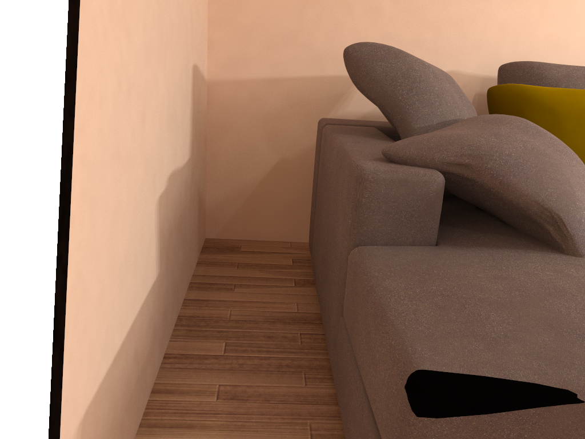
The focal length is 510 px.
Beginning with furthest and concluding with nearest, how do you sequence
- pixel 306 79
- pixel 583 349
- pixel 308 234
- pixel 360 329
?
pixel 308 234
pixel 306 79
pixel 360 329
pixel 583 349

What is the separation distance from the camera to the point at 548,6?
265 centimetres

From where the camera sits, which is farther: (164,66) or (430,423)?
(164,66)

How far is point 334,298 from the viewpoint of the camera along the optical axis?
5.50 feet

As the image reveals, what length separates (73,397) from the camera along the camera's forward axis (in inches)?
36.4

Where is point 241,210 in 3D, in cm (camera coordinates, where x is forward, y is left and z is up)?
(292, 29, 5)

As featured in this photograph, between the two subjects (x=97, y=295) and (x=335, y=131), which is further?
(x=335, y=131)

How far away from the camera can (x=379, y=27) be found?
2645 mm

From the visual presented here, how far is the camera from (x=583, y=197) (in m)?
1.44

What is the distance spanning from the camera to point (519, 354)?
36.2 inches

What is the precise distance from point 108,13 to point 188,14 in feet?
3.48

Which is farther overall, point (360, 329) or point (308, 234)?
point (308, 234)

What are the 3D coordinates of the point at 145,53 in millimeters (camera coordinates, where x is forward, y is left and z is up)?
(1336, 388, 438)

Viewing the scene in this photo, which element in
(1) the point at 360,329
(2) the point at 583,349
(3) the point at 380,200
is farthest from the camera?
(3) the point at 380,200

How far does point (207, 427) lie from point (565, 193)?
1.20 metres

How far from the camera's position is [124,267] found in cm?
123

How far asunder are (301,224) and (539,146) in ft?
5.27

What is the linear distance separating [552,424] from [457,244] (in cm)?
65

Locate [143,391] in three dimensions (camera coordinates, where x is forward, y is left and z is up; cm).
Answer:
(150, 44, -51)

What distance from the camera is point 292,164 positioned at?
112 inches

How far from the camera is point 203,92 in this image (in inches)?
100

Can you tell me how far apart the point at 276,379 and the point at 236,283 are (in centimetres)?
76

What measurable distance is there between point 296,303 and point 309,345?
1.11ft
